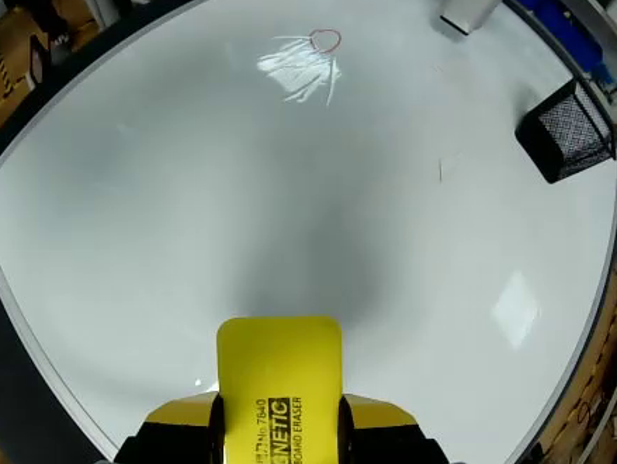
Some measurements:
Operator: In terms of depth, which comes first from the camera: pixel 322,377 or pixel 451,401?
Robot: Pixel 322,377
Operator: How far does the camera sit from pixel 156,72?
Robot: ~21 cm
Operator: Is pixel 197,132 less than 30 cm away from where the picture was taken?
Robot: Yes
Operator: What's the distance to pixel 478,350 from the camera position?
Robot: ~19 cm
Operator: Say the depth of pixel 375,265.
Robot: ~20 cm
